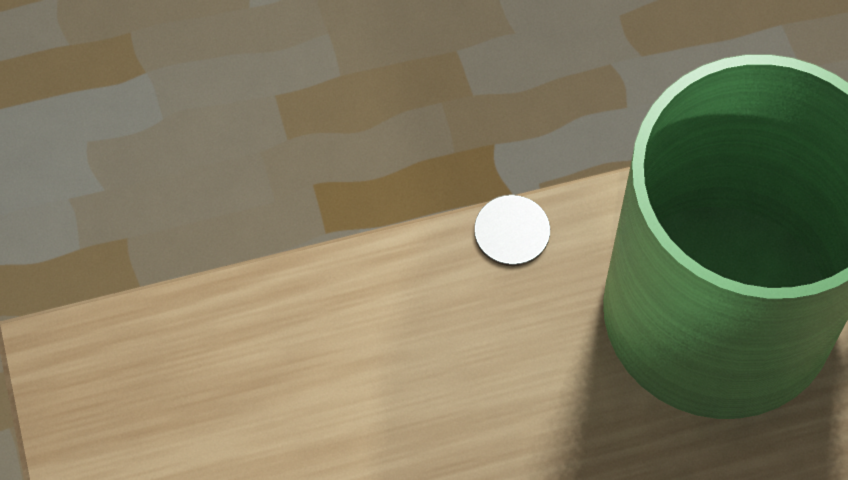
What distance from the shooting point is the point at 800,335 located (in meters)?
0.536

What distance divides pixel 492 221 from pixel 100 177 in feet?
3.404

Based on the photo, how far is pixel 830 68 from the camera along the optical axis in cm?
165.6

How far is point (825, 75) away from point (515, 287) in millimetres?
129

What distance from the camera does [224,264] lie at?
1.583 metres

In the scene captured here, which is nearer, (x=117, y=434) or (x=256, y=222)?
(x=117, y=434)

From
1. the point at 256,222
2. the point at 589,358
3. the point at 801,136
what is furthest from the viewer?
the point at 256,222

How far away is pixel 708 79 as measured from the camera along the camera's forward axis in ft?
1.765

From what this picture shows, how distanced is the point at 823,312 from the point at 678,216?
102 mm

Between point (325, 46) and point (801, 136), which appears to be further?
point (325, 46)

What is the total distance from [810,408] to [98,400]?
22.0 centimetres

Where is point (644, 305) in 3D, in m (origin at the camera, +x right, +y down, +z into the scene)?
(0.063, 0.019, 0.553)

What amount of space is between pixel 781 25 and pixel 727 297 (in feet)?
3.939

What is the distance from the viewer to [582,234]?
62.1 cm

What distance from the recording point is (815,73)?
1.755ft

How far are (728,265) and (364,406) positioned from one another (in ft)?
0.405

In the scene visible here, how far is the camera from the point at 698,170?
59.4cm

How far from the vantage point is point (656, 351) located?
0.569m

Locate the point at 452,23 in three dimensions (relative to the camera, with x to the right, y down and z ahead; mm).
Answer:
(25, -188, 1676)

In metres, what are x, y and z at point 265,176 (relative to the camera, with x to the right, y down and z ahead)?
(-0.132, -0.053, 1.616)

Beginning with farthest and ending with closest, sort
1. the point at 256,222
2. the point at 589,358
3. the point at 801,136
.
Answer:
the point at 256,222 > the point at 589,358 > the point at 801,136

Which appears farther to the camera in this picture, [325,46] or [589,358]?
[325,46]

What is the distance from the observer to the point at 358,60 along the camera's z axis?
1661mm
